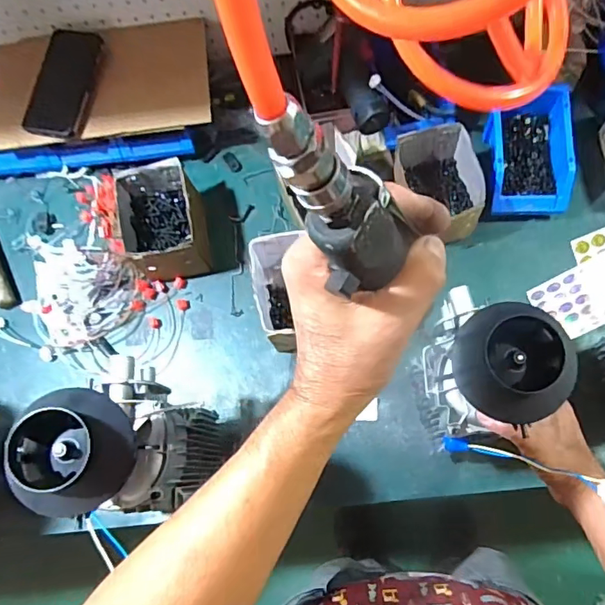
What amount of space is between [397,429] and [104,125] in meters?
0.62

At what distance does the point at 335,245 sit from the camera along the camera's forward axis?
0.756 ft

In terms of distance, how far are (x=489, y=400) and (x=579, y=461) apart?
0.12 meters

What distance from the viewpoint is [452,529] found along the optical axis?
1.18 m

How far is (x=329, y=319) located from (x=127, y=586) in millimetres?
195

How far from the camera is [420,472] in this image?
0.67 metres

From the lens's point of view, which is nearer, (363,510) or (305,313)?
(305,313)

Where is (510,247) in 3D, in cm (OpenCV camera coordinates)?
(33.3, -8.3, 77.9)

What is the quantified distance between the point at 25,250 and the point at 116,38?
0.35 metres

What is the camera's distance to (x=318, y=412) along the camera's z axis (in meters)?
0.28

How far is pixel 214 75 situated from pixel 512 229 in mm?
535

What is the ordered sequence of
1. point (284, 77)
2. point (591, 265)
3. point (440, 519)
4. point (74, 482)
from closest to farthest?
point (74, 482)
point (591, 265)
point (284, 77)
point (440, 519)

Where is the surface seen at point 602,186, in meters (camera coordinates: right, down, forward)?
(0.481, -0.182, 0.779)

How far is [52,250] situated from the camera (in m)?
0.85

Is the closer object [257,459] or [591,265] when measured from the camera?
[257,459]

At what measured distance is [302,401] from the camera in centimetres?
29.0

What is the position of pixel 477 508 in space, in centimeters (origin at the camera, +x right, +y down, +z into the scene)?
(46.4, 54.8, 121.4)

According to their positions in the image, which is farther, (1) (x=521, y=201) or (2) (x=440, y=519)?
(2) (x=440, y=519)

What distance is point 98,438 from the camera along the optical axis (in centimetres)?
42.2

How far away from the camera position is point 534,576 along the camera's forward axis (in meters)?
1.14

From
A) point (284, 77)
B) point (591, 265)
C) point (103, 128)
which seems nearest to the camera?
point (591, 265)

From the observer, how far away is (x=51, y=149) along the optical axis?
879mm

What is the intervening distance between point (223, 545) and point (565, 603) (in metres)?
1.23
